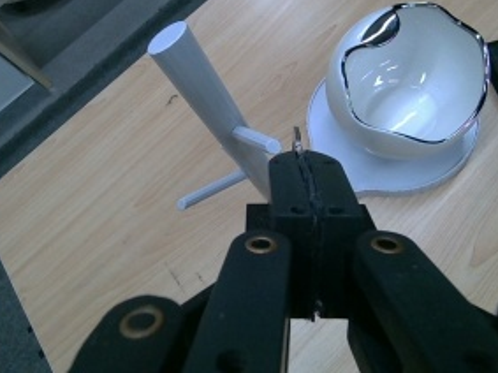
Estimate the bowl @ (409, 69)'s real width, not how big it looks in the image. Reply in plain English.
Edge to edge, the bowl @ (409, 69) spans 4.9 inches.

